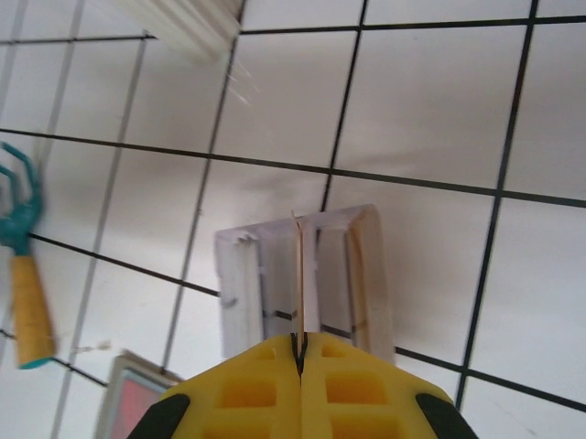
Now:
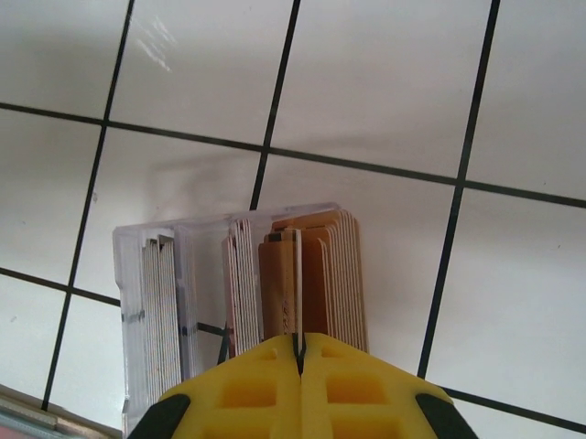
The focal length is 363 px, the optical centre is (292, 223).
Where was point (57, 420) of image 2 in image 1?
[171, 382]
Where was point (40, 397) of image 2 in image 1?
[160, 364]
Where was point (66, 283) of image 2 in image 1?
[179, 277]
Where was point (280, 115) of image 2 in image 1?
[343, 143]
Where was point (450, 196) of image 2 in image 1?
[490, 204]
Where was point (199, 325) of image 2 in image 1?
[276, 312]
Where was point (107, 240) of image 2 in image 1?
[210, 245]
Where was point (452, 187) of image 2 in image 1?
[492, 197]
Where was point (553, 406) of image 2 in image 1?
out of view
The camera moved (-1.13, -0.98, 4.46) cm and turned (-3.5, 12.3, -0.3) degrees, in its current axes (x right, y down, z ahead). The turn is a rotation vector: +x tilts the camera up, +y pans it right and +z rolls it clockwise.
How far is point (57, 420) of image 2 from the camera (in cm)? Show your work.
Same point in image 1: (171, 382)
Lens distortion: small
Corrected for the turn = (171, 382) rotated by (3.5, -12.3, 0.3) degrees = (80, 370)
Disparity in y = 370 - 420 = -50 px
Pixels from centre = 370 - 223 = 147 px
Depth = (focal length * move down - pixels from centre * move ahead) / disparity = (363 * (-0.98) - 147 * 4.46) / (-50) = (-355.74 - 655.62) / (-50) = -1011.36 / (-50) = 20.2 cm
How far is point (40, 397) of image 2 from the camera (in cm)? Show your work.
Same point in image 1: (160, 364)
Lens distortion: small
Corrected for the turn = (160, 364) rotated by (3.5, -12.3, 0.3) degrees = (66, 352)
Disparity in y = 352 - 397 = -45 px
Pixels from centre = 352 - 223 = 129 px
Depth = (focal length * move down - pixels from centre * move ahead) / disparity = (363 * (-0.98) - 129 * 4.46) / (-45) = (-355.74 - 575.34) / (-45) = -931.08 / (-45) = 20.7 cm
